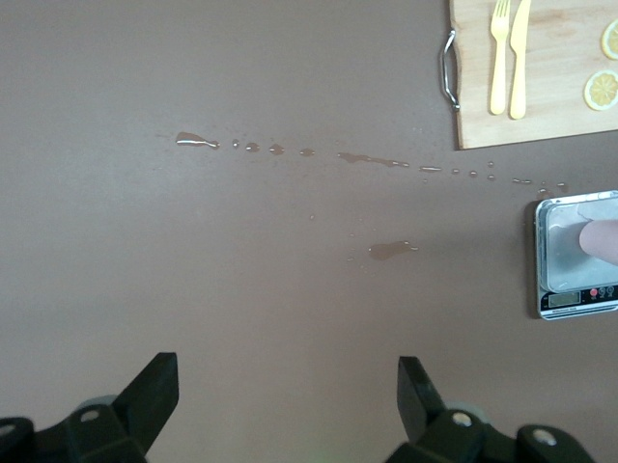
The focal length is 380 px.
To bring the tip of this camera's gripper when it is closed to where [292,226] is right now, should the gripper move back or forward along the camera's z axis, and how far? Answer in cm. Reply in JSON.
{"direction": "forward", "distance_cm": 43.0}

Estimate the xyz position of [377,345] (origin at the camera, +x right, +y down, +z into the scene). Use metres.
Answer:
(0.111, 0.188, 0.636)

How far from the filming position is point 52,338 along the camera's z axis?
0.601 metres

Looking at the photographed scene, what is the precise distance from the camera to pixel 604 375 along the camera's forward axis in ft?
2.193

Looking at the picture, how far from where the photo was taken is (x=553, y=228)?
57.9cm

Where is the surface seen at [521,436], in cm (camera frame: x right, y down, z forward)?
(5.5, 5.2, 9.7)

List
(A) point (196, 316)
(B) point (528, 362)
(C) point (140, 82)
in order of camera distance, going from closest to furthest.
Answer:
1. (C) point (140, 82)
2. (A) point (196, 316)
3. (B) point (528, 362)

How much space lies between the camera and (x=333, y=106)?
0.567 meters

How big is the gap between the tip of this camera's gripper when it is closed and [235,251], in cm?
44.7

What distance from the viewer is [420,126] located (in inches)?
22.79

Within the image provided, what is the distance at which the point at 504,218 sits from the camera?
2.005 feet

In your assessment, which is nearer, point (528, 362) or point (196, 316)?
point (196, 316)

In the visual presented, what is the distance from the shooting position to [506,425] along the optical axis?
2.211 ft

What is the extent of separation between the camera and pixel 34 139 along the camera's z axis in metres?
0.551

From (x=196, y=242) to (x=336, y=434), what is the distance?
41.5 cm

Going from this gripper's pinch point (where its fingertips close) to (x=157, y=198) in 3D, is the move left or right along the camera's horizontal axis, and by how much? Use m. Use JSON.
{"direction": "left", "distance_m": 0.227}

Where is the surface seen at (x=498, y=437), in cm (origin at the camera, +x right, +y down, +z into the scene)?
(5.3, 5.7, 10.5)

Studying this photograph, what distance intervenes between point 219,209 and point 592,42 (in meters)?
0.615

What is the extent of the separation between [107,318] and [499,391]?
2.242ft

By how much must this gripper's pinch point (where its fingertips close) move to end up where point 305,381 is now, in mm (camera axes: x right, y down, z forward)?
(-1, 188, 475)

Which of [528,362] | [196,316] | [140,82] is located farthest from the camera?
[528,362]

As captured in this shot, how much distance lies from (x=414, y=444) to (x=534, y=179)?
2.068ft

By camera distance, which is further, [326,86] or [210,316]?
[210,316]

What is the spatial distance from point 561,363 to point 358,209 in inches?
18.16

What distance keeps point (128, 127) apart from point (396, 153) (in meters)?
0.408

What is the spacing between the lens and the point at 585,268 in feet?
1.941

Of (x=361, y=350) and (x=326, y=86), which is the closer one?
(x=326, y=86)
